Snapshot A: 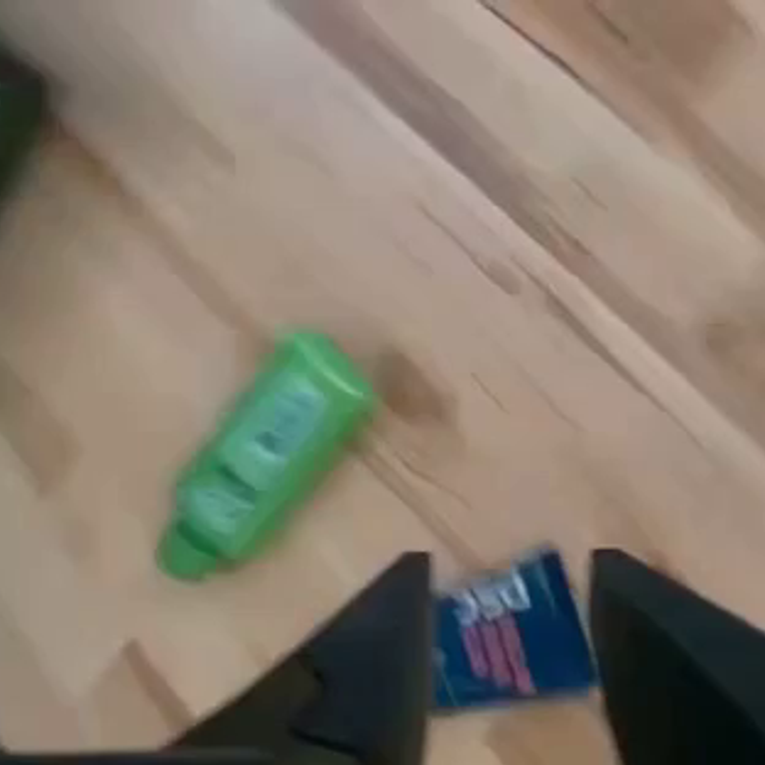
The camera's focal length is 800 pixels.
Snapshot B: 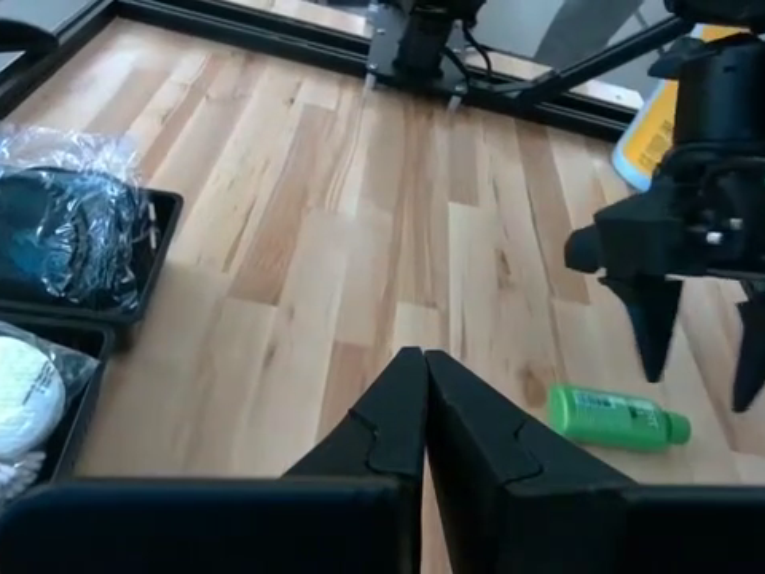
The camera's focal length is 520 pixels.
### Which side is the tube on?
right

